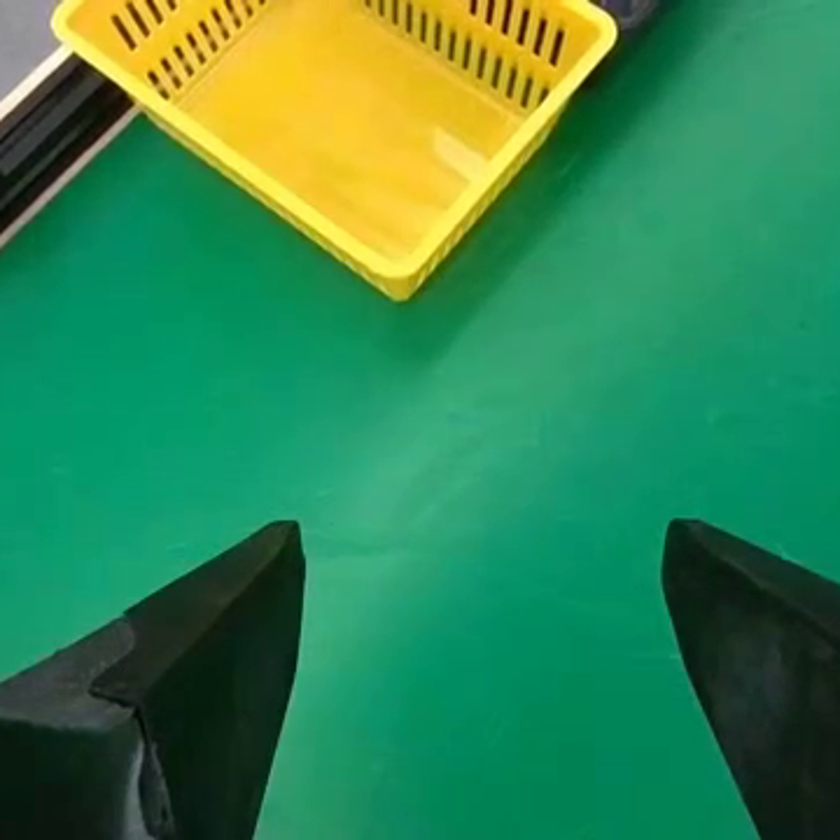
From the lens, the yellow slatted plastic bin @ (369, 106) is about 11.4 inches away.
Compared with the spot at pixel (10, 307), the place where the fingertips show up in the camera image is lower.
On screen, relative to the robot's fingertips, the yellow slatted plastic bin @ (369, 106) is higher.
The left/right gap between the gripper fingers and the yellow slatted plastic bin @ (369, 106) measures 1.1 inches to the left.
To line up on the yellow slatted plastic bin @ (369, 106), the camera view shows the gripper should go up.
